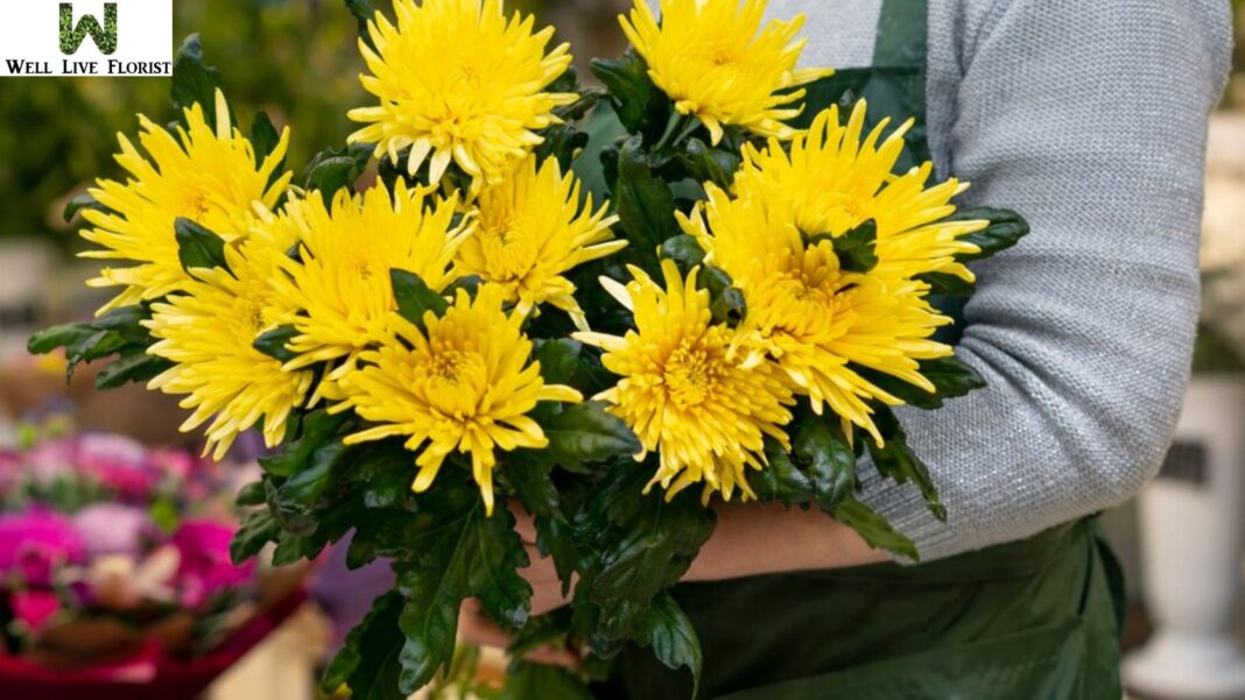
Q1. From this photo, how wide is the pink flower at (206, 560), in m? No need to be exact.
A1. 0.07 meters

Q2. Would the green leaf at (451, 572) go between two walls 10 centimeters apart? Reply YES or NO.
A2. YES

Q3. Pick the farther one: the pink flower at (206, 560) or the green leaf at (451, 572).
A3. The pink flower

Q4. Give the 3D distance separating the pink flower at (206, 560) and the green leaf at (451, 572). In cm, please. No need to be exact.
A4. 90 centimeters

